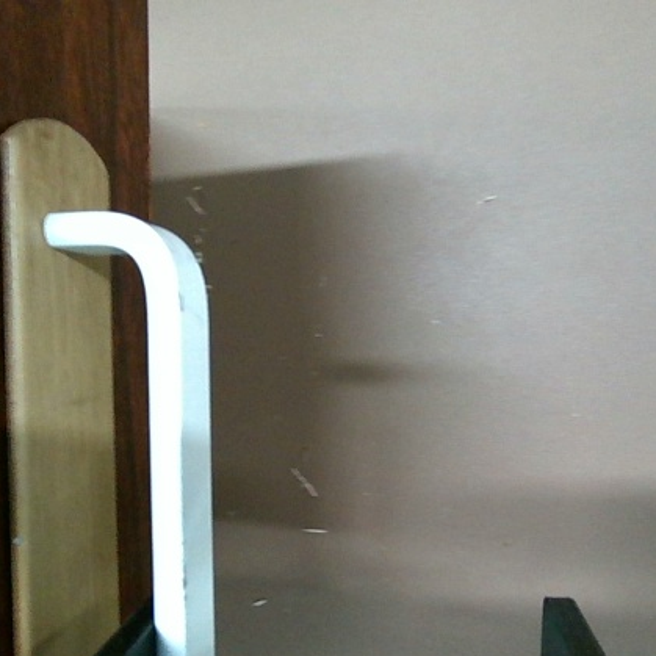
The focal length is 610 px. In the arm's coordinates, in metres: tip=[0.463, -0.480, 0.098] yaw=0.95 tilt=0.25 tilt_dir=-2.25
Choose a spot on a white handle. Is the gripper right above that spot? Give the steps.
White handle: pixel (180, 468)
Spot straight below the gripper: (441, 505)
Gap right in the image ≈ -0.023 m
Gap up in the image ≈ 0.049 m
Image right, in the arm's axes = (cos(yaw), sin(yaw)) = (cos(0.95), sin(0.95)) = (0.582, 0.813)
Image up, in the arm's axes = (-sin(yaw), cos(yaw)) = (-0.813, 0.582)
Move = gap right × image right + gap up × image up = -0.023 × (0.582, 0.813) + 0.049 × (-0.813, 0.582) = (-0.053, 0.010) m
Goal = tip + move = (0.463, -0.480) + (-0.053, 0.010) = (0.410, -0.470) m
Distance to move = √((-0.053)² + 0.010²) = 0.054 m
Lined up (within 0.02 m)? 0.054 ≥ 0.02, so no
